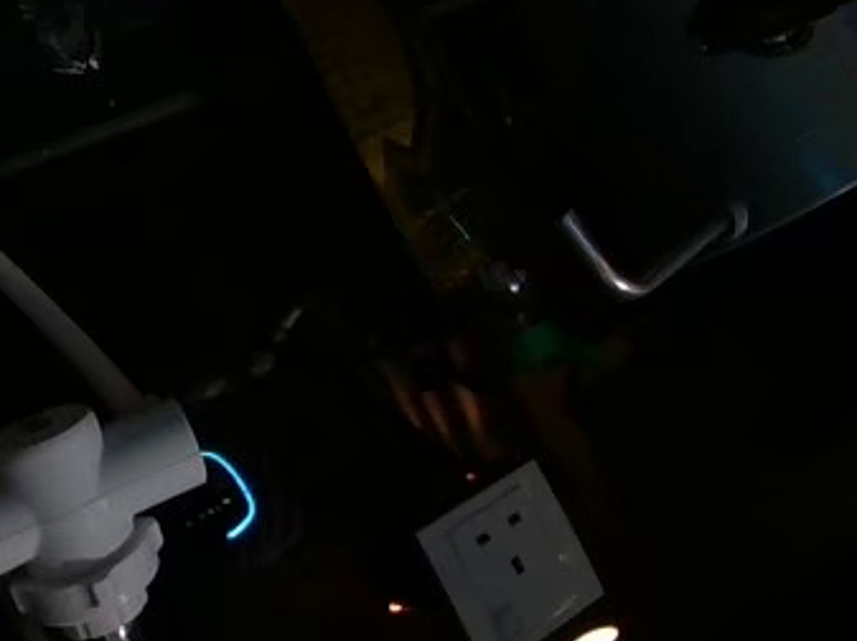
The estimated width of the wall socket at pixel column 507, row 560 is 8 cm.
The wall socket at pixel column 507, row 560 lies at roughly 53 cm from the camera.
